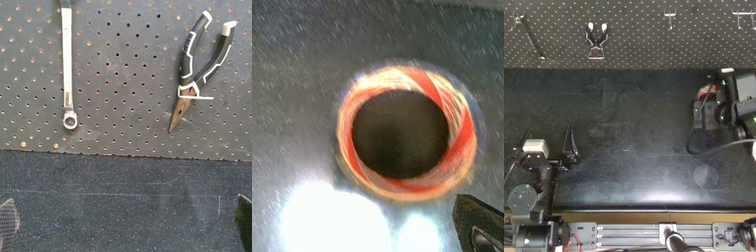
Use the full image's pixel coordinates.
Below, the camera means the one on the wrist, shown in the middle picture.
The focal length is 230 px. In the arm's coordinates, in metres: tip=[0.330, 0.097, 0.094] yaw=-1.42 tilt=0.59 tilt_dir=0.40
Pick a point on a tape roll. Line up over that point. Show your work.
Tape roll: at (407, 188)
Spot straight below the gripper: (362, 182)
Error right in the picture ≈ 0.028 m
Error up in the picture ≈ -0.002 m
Picture right, in the arm's axes = (cos(yaw), sin(yaw)) = (cos(-1.42), sin(-1.42)) = (0.150, -0.989)
Picture up, in the arm's axes = (-sin(yaw), cos(yaw)) = (0.989, 0.150)
Move = error right × picture right + error up × picture up = 0.028 × (0.150, -0.989) + (-0.002) × (0.989, 0.150) = (0.002, -0.028) m
New position = tip + move = (0.330, 0.097) + (0.002, -0.028) = (0.332, 0.069) m
Length of the move = √(0.002² + (-0.028)²) = 0.028 m
Lined up already (within 0.02 m)? 0.028 ≥ 0.02, so no
